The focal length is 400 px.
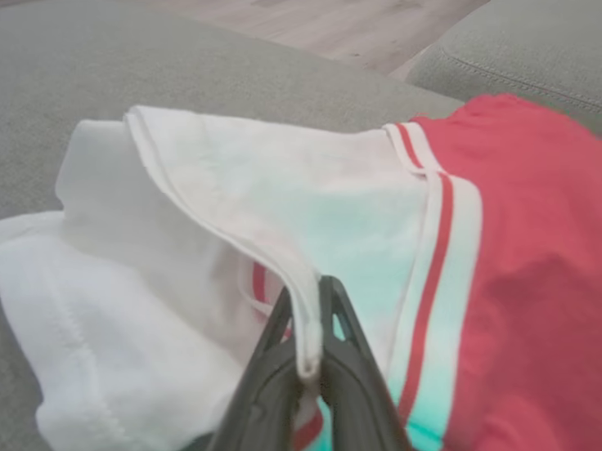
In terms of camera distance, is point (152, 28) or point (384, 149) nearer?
point (384, 149)

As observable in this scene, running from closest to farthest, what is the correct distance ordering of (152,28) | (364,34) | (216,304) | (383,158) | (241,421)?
(241,421)
(216,304)
(383,158)
(152,28)
(364,34)

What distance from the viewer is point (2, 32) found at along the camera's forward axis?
13.07 inches

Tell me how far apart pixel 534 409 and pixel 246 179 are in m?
0.10

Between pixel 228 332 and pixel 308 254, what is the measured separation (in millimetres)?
32

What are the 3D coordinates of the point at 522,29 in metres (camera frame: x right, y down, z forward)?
(0.257, -0.227, 0.475)

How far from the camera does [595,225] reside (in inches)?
4.56

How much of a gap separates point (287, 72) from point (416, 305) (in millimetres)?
227

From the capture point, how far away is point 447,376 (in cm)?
10.0

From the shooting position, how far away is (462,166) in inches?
6.31

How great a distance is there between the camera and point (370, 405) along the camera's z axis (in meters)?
0.06

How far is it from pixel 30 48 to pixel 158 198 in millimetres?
262

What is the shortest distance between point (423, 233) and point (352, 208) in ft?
0.07

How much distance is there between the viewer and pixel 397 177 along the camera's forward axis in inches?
5.41

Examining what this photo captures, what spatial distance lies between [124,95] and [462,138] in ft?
0.63

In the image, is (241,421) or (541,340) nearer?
(241,421)

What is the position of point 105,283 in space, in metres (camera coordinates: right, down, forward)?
(-0.057, 0.017, 0.117)

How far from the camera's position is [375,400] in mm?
65

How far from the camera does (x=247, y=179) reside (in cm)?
12.4

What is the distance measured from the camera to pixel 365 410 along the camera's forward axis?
63mm

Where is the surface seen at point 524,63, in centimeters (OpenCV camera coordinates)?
(24.0, -17.4, 43.7)

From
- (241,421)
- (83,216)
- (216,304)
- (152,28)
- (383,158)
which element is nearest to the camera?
(241,421)

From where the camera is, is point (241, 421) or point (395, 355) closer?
point (241, 421)
